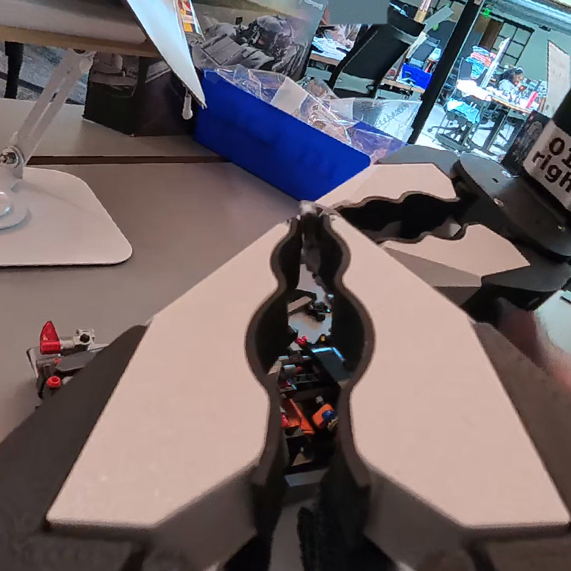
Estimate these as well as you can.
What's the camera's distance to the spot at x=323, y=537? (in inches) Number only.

10.9

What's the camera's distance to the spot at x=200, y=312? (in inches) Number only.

3.9

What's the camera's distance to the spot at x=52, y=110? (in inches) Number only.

18.0

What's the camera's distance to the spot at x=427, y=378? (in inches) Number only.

3.3

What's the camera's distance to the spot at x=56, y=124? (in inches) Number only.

25.8

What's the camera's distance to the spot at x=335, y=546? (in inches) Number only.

10.7

